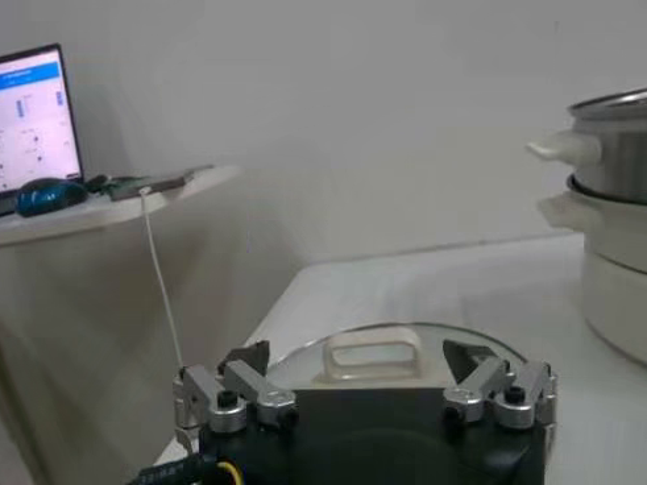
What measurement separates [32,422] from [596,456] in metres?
1.307

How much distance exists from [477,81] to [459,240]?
261 mm

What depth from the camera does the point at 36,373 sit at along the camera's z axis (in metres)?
1.076

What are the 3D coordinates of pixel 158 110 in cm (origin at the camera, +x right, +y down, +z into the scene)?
(-30.4, -24.5, 80.8)

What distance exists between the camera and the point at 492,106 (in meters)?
0.676

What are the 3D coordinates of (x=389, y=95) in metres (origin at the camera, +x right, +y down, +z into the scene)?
(0.108, -0.240, 0.707)

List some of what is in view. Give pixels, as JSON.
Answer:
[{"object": "cover", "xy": [373, 359]}]

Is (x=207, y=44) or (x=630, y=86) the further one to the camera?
(x=207, y=44)

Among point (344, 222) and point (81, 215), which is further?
point (344, 222)

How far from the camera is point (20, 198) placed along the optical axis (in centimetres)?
49.0

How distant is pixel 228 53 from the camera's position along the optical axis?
747 millimetres

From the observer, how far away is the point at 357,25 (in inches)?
27.03

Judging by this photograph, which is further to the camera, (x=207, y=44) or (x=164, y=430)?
(x=164, y=430)

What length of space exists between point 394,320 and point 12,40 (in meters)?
0.886

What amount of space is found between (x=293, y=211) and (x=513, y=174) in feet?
1.265

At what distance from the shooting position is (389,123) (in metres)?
0.720

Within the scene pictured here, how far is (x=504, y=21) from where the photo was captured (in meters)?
0.637

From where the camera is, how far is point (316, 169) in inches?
30.39
